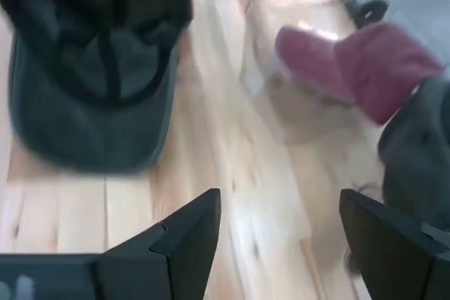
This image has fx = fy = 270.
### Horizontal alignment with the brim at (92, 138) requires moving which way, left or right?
Left

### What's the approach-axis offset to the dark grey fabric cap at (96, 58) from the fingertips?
24.9 centimeters

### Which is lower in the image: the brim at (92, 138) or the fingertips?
The fingertips

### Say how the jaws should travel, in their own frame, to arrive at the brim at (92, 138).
Left 18.8 centimeters / down 3.4 centimeters / forward 18.2 centimeters

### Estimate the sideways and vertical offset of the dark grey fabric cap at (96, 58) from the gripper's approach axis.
Left 20.4 centimeters / up 4.7 centimeters

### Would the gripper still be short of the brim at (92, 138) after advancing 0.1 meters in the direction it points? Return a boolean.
True

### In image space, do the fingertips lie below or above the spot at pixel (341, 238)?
Above

